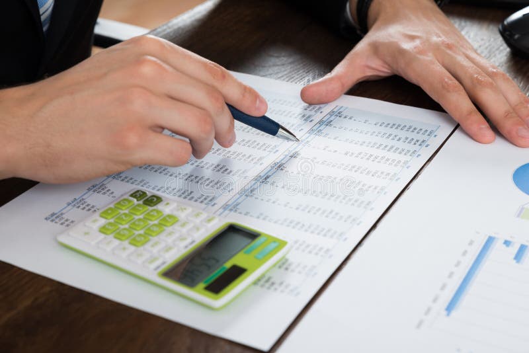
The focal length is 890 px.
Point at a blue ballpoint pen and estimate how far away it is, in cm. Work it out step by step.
Position in the image: (262, 124)
Edge pixels: (226, 104), (299, 139)
Span in pixels = sqrt((299 - 226)^2 + (139 - 104)^2) = 81 px
Real span ≈ 6.3 cm
Depth = focal length * real span / span in pixels = 890 * 6.3 / 81 = 69.2 cm
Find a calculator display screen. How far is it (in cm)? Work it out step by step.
Position in the image: (210, 256)
Edge pixels: (174, 279), (249, 231)
Span in pixels = sqrt((249 - 174)^2 + (279 - 231)^2) = 89 px
Real span ≈ 5.7 cm
Depth = focal length * real span / span in pixels = 890 * 5.7 / 89 = 57.0 cm
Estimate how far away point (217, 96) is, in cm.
64.5
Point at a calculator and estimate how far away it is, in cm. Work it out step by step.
Position in the image: (176, 246)
Edge pixels: (59, 235), (271, 266)
Span in pixels = sqrt((271 - 59)^2 + (266 - 235)^2) = 214 px
Real span ≈ 14.0 cm
Depth = focal length * real span / span in pixels = 890 * 14.0 / 214 = 58.2 cm
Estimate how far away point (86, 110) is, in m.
0.626
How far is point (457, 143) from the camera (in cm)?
70.0
